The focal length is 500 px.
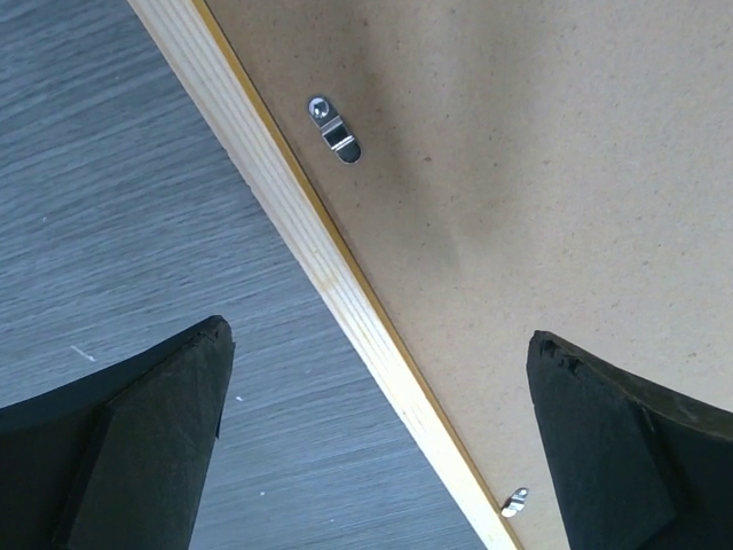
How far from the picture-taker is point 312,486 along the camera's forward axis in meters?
0.266

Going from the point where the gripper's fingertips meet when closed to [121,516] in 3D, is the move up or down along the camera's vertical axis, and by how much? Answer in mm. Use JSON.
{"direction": "down", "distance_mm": 23}

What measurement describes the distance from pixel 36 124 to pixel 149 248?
52mm

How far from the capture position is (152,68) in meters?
0.152

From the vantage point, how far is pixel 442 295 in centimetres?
19.7

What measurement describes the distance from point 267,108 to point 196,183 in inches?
1.47

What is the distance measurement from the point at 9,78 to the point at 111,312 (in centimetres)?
8.9

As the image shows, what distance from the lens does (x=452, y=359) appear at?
21.5cm

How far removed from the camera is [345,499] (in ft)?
0.894

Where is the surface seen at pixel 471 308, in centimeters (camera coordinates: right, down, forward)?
(4.3, 1.4, 20.1)

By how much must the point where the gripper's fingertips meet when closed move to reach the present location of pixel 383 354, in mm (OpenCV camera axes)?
(2, 13, 46)

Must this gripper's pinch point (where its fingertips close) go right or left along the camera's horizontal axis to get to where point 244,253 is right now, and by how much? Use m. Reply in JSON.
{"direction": "left", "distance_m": 0.050}

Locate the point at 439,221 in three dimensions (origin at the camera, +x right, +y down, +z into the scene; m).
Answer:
(0.027, -0.019, 0.180)

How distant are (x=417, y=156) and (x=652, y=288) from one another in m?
0.113

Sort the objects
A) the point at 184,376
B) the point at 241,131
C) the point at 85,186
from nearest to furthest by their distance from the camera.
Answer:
1. the point at 184,376
2. the point at 241,131
3. the point at 85,186

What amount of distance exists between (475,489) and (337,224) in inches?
6.48

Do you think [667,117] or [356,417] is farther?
[356,417]

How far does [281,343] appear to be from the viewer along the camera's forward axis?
0.693 ft

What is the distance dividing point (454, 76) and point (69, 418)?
0.134 m

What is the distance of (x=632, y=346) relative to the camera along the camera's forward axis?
212 mm

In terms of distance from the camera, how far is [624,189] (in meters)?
0.172

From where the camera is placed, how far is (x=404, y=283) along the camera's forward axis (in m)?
0.194

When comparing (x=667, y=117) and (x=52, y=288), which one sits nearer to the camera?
(x=667, y=117)

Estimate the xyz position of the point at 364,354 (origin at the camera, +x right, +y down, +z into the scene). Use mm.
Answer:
(0, 32, 197)

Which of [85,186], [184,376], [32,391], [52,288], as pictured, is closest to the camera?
[184,376]

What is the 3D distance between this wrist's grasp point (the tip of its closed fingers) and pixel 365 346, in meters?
0.046

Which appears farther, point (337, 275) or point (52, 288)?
point (52, 288)
